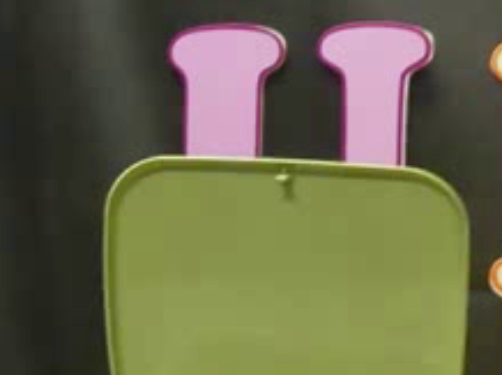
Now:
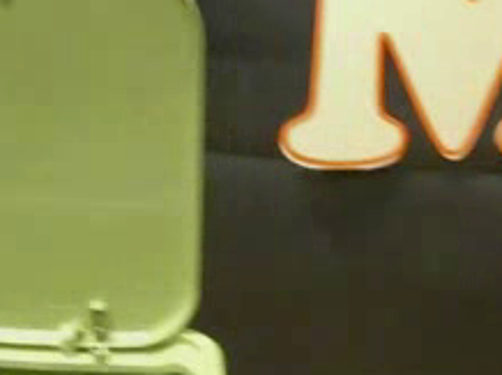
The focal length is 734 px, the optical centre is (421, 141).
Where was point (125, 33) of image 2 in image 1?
[397, 222]
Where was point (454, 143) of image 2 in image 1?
out of view
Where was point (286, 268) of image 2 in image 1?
out of view
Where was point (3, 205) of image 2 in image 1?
[284, 365]
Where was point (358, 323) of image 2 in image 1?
out of view
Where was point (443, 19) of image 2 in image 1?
out of view
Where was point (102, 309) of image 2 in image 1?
out of view
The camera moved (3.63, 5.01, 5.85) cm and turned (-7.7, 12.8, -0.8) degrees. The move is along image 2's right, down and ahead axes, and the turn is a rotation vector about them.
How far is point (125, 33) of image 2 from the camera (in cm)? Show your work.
Same point in image 1: (397, 222)
Lens distortion: too large to triangulate
Estimated depth ≈ 29.9 cm
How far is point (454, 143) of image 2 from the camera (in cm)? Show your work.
Same point in image 1: out of view, so can't triangulate
Estimated depth ≈ 69.6 cm
